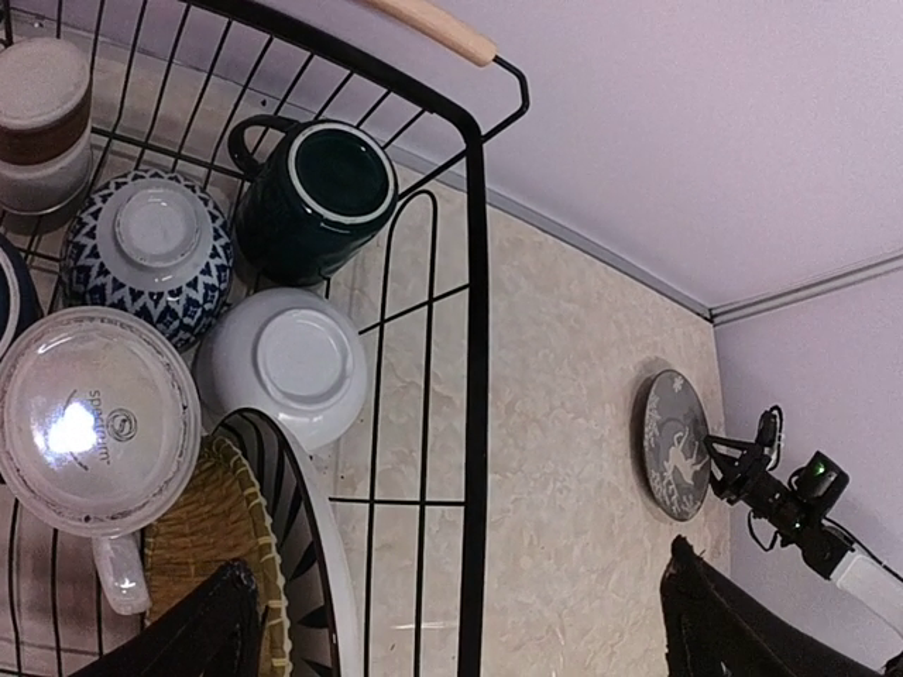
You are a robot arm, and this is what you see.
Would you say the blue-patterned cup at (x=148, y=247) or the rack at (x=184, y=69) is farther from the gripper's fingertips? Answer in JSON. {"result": "rack"}
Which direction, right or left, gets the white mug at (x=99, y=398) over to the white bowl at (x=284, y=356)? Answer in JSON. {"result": "right"}
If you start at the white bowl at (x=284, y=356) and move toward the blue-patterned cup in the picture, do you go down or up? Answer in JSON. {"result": "up"}
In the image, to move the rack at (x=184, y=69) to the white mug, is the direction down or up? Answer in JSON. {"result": "down"}
